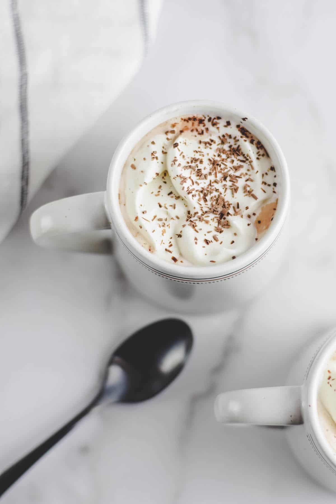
- Jaw opening for the mug rim at (158, 261)?
- Best guess: 8.3 cm.
- Wider than 10 cm? I mean the cream swirl at (198, 191).
- no
- Planning a pinch grasp: is the white ceramic mug at (145, 265) narrower than the 20 cm finger gap?
- yes
